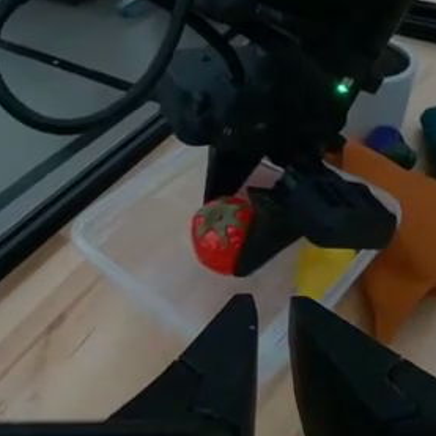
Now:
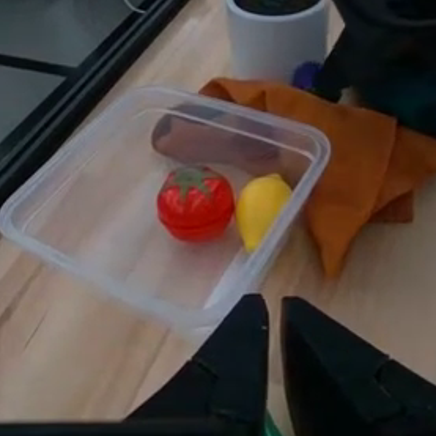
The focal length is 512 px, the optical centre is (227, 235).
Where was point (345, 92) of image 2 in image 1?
[419, 161]
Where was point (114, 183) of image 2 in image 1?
[179, 211]
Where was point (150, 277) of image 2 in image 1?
[201, 309]
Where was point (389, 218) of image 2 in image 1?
out of view
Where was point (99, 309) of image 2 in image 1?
[148, 331]
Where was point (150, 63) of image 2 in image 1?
hidden
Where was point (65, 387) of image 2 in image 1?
[104, 403]
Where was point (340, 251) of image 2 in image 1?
[396, 318]
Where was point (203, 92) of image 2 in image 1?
hidden
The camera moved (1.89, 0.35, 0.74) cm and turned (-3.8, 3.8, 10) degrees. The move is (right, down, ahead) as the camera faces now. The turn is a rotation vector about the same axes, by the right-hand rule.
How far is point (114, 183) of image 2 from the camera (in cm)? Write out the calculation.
In image 1: (179, 211)
Lens distortion: small
Without the rotation = (179, 211) rotated by (3.8, -3.8, -10) degrees = (138, 188)
Parallax in x = 138 − 114 = 24 px
Pixels from centre = 138 − 227 = -89 px
Depth = (focal length × move right − pixels from centre × move ahead) ÷ parallax = (512 × 1.89 − (-89) × 0.74) ÷ 24 = (967.68 − (-65.86)) ÷ 24 = 1033.54 ÷ 24 = 43.1 cm
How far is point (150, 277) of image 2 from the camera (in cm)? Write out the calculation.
In image 1: (201, 309)
Lens distortion: small
Without the rotation = (201, 309) rotated by (3.8, -3.8, -10) degrees = (178, 281)
Parallax in x = 178 − 150 = 28 px
Pixels from centre = 178 − 227 = -49 px
Depth = (focal length × move right − pixels from centre × move ahead) ÷ parallax = (512 × 1.89 − (-49) × 0.74) ÷ 28 = (967.68 − (-36.26)) ÷ 28 = 1003.94 ÷ 28 = 35.9 cm
